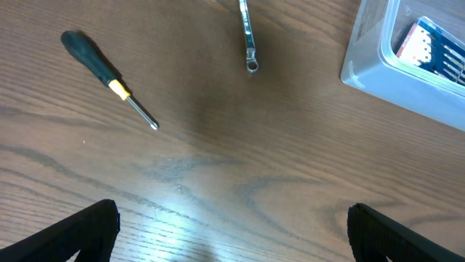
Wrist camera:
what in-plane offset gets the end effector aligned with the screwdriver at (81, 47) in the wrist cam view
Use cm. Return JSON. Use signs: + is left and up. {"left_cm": 17.1, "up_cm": 4.1}
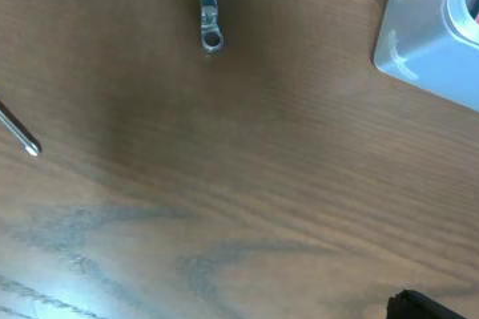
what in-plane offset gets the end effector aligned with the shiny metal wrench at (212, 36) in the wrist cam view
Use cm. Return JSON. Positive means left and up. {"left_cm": -2.4, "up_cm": 1.6}
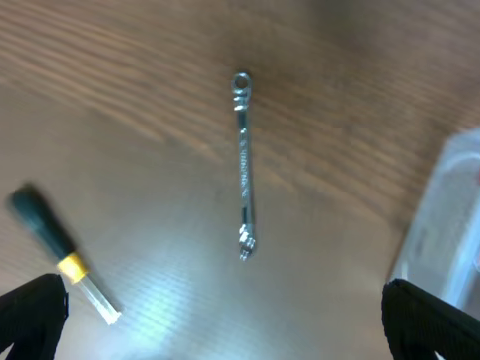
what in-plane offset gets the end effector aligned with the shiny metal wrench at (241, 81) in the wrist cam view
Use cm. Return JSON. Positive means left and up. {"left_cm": -1.6, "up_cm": 2.2}
